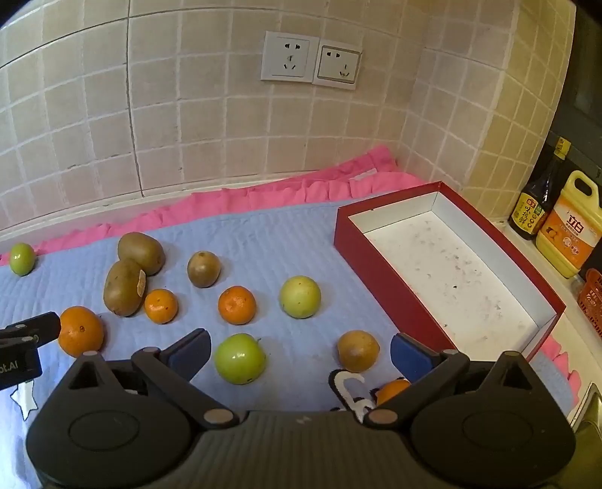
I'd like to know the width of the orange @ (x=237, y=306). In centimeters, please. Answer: My estimate is 4.2cm.
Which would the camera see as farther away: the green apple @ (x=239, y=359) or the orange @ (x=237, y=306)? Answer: The orange is farther.
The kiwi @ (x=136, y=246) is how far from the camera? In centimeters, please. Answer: That's 30.7cm.
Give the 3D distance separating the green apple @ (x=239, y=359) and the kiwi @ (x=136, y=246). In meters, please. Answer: It comes to 0.198m.
